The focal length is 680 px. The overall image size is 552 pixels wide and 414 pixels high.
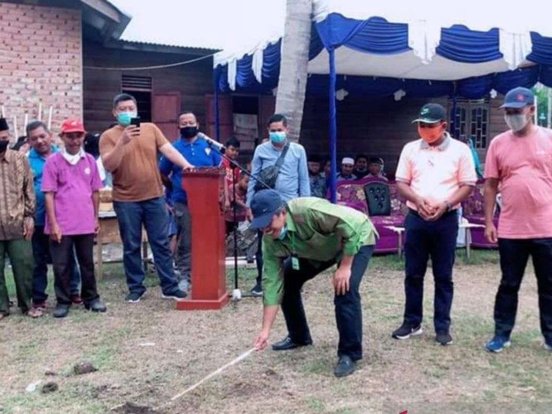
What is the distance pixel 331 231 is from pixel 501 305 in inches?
59.4

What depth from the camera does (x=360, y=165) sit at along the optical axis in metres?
11.3

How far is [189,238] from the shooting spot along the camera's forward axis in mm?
6814

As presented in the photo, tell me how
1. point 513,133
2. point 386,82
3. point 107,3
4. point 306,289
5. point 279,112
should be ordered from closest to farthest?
point 513,133 → point 306,289 → point 279,112 → point 107,3 → point 386,82

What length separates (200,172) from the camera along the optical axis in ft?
19.5

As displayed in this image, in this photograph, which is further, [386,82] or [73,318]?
[386,82]

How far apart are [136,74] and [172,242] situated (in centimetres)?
594

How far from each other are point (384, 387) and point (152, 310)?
2.72m

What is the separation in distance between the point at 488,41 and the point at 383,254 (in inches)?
119

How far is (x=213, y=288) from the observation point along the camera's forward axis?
6.04 m

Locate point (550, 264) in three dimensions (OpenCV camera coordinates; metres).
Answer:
(1.82, 0.38, 4.48)

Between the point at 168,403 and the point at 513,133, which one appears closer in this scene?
the point at 168,403

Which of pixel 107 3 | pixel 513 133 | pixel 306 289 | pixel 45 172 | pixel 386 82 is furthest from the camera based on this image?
pixel 386 82

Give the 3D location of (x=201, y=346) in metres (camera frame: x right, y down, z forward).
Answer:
(-0.54, 1.01, 4.94)

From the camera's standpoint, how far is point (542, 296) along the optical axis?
15.0 feet

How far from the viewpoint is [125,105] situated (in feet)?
19.5

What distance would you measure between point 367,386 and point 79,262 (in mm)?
3011

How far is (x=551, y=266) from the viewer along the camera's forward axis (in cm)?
449

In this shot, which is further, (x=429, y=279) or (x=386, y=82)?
(x=386, y=82)

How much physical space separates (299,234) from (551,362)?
1.91 meters

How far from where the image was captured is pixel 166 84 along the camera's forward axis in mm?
12812

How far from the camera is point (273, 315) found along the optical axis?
399 centimetres

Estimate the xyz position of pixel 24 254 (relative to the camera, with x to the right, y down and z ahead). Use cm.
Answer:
(-215, 41, 586)
